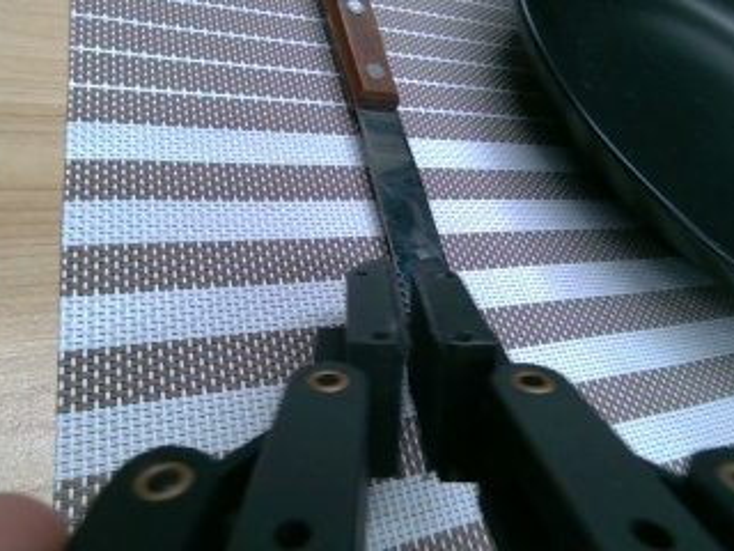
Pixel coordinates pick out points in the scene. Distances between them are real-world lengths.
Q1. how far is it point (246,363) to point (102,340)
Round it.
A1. 0.03 m

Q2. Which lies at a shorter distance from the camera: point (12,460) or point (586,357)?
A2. point (12,460)

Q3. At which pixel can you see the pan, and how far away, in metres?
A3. (696,138), 0.21 m

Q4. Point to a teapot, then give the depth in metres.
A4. not visible

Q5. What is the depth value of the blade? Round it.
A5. 0.13 m

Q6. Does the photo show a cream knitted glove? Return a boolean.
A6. false

